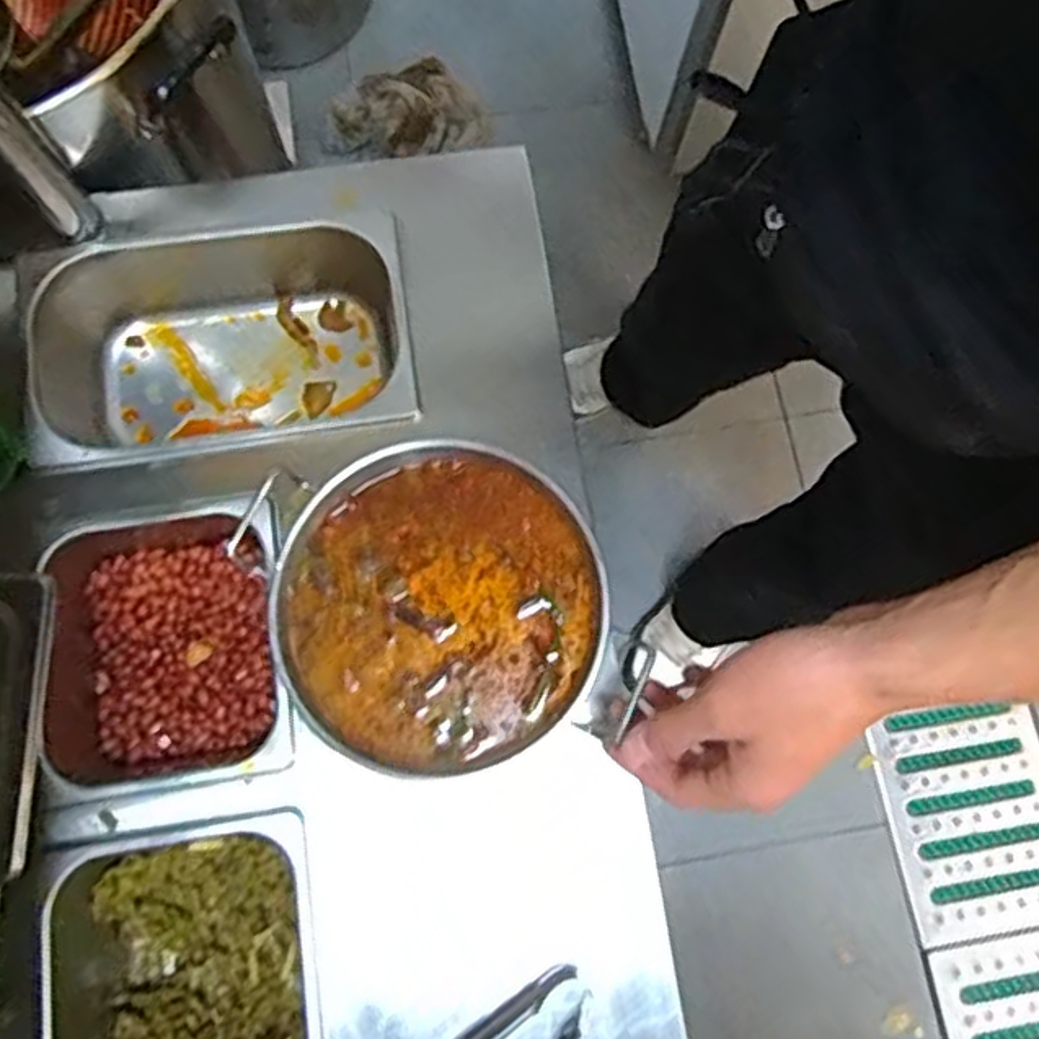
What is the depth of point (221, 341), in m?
0.63
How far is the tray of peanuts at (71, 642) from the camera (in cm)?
61.2
